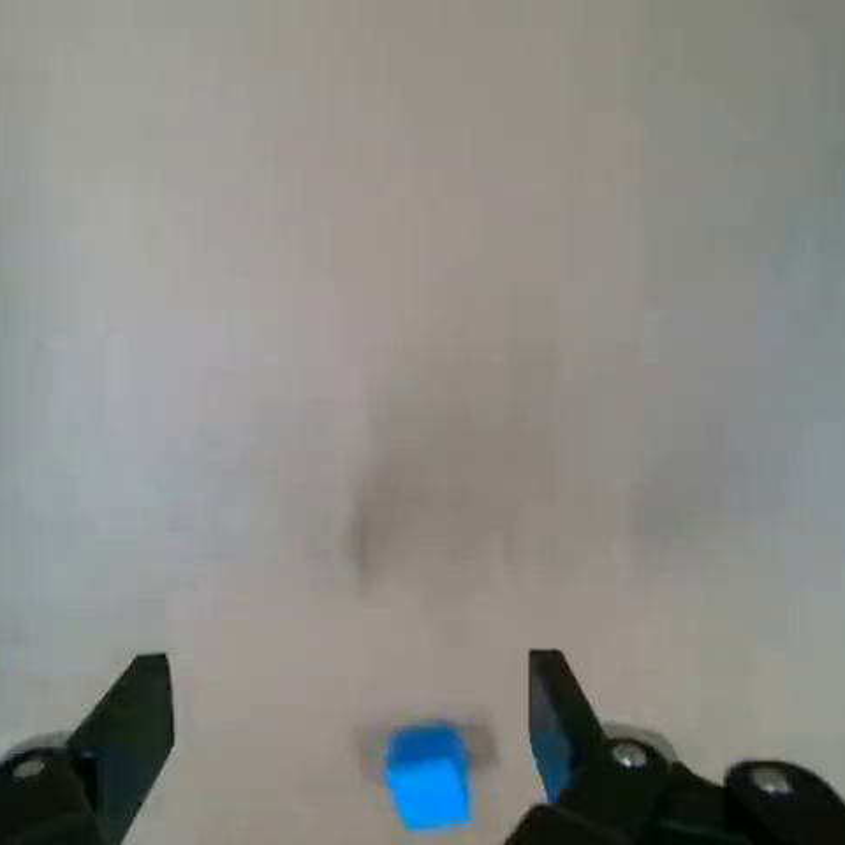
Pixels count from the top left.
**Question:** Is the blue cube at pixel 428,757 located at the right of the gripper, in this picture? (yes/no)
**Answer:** yes

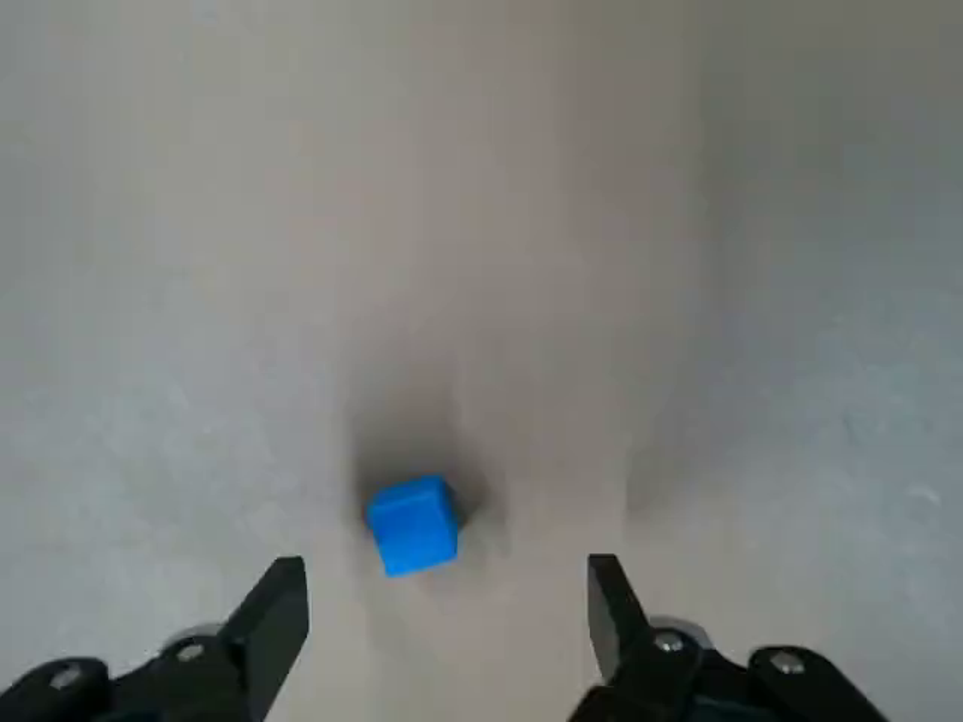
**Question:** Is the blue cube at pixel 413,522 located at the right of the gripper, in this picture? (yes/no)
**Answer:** no

